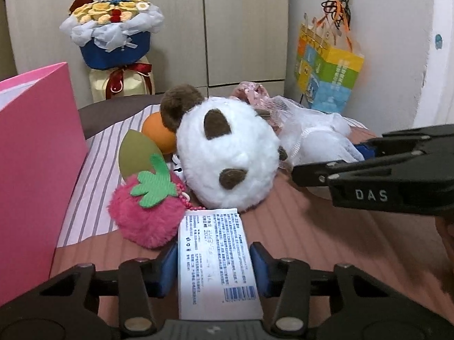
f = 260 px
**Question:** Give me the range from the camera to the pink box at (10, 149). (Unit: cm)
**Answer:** 12 cm

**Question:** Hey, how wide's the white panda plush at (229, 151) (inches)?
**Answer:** 3 in

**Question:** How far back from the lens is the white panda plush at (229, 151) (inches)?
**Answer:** 6 in

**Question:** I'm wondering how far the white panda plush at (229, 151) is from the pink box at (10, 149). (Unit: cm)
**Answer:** 14 cm

